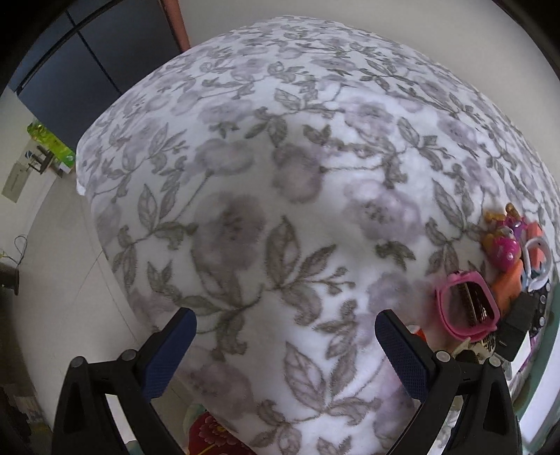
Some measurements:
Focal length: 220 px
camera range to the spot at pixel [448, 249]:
14.9 centimetres
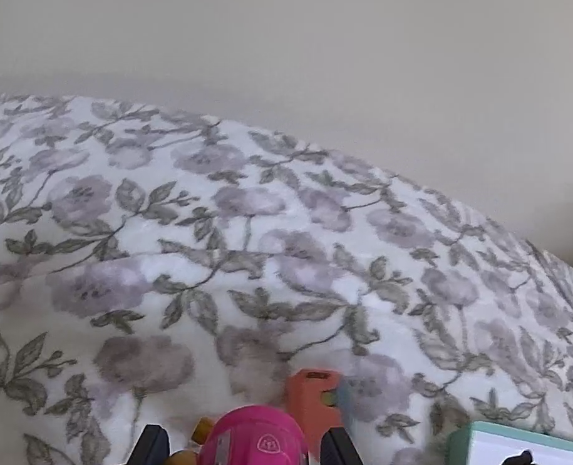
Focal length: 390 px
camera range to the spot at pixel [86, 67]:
44.5 centimetres
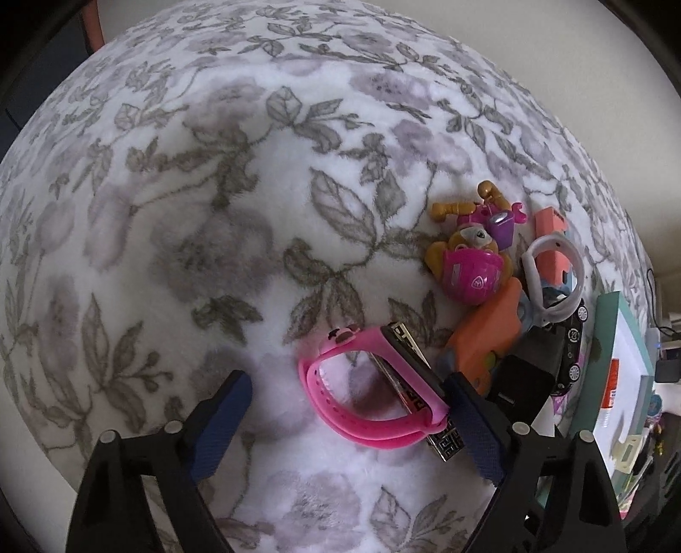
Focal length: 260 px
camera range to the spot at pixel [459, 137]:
16.8 centimetres
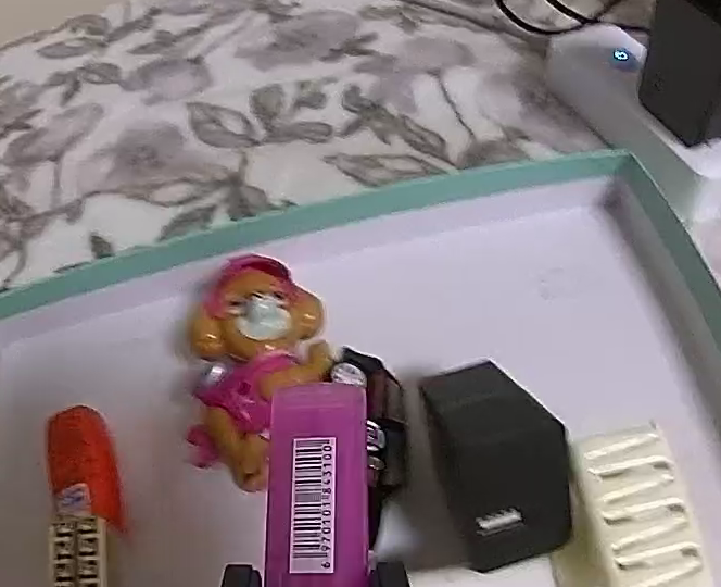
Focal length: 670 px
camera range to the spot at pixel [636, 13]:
38.4 centimetres
